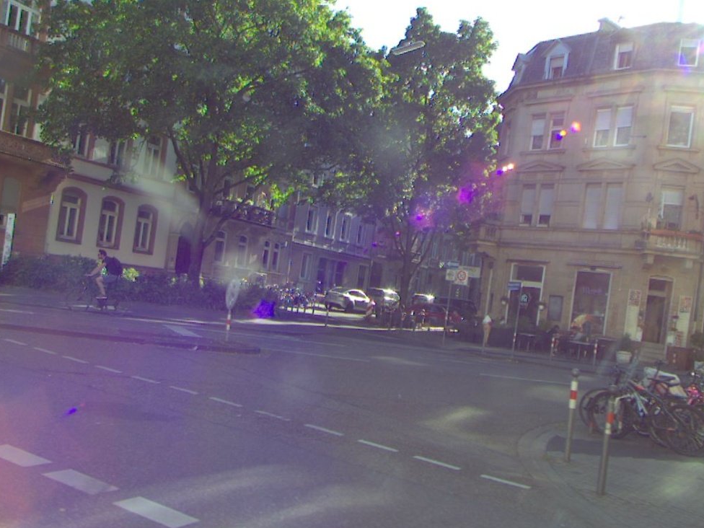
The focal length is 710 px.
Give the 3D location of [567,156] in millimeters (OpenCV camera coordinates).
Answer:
(10209, -4936, 34485)

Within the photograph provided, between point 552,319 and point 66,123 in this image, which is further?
point 552,319

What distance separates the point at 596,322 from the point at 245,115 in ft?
61.6

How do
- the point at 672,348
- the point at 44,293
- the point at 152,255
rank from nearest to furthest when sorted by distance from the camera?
the point at 44,293 → the point at 672,348 → the point at 152,255

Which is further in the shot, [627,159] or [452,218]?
[452,218]

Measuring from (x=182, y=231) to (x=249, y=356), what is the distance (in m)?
27.6

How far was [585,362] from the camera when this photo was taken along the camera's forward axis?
2901cm

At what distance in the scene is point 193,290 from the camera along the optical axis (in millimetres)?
29986

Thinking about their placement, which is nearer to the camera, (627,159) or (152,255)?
(627,159)

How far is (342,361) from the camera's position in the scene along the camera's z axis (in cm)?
1575

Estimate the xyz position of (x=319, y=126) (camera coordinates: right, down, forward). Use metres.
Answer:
(-1.11, -4.45, 24.12)

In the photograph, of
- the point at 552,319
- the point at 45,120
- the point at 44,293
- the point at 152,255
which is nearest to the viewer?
the point at 44,293

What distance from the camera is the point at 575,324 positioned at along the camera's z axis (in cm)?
3316

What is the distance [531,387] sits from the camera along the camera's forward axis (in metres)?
16.8

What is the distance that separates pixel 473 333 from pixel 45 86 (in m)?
20.2

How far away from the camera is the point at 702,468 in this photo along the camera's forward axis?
9.03 metres

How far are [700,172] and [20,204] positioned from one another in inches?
1158

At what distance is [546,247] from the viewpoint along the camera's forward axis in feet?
113

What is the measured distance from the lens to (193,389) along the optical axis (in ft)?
30.3

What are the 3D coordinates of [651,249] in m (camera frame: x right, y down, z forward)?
(12.46, -0.56, 30.28)

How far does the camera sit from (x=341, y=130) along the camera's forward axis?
83.2ft

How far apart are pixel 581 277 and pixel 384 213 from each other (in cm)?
1023

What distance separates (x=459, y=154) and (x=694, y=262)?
36.7 feet
